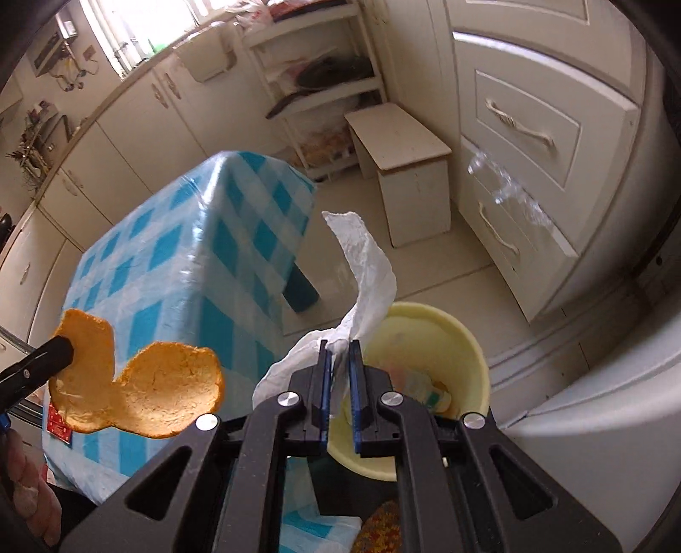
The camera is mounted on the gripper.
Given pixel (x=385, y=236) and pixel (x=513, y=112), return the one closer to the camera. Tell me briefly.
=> Of the two, pixel (x=385, y=236) and pixel (x=513, y=112), the one nearest the camera is pixel (x=513, y=112).
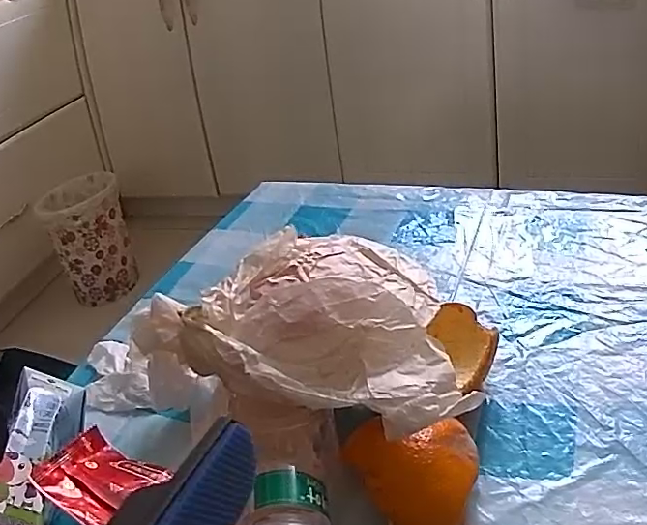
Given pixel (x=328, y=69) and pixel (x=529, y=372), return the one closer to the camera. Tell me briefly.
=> Of the two, pixel (x=328, y=69) and pixel (x=529, y=372), the one nearest the camera is pixel (x=529, y=372).
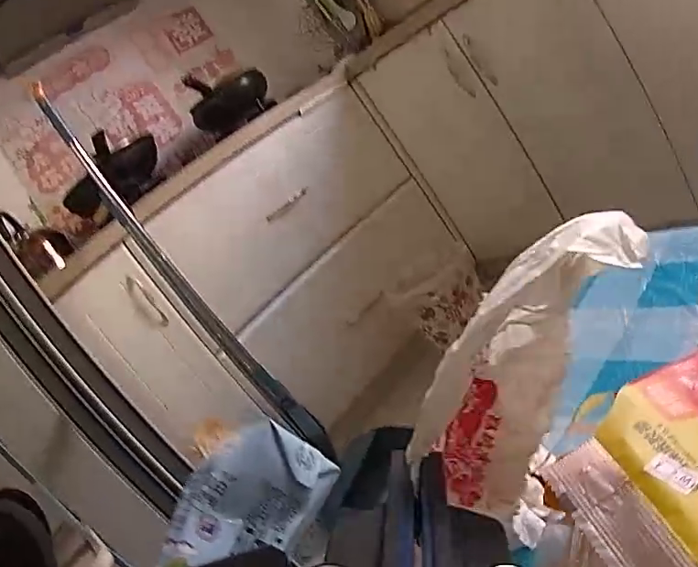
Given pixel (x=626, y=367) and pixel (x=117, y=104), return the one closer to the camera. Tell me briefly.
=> Of the two, pixel (x=626, y=367) and pixel (x=117, y=104), the one nearest the camera is pixel (x=626, y=367).
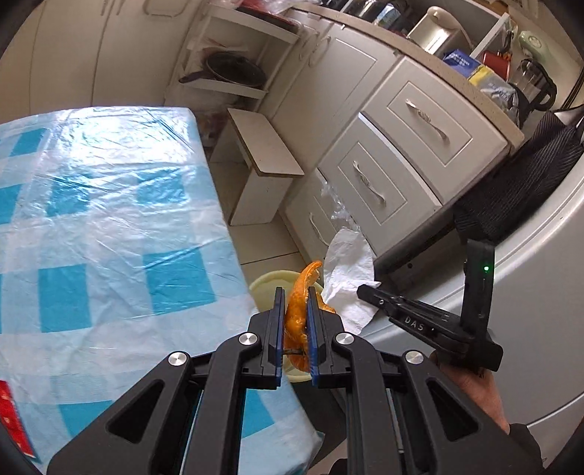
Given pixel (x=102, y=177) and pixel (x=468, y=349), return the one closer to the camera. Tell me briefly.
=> Of the two, pixel (x=102, y=177) and pixel (x=468, y=349), the one nearest the camera is pixel (x=468, y=349).
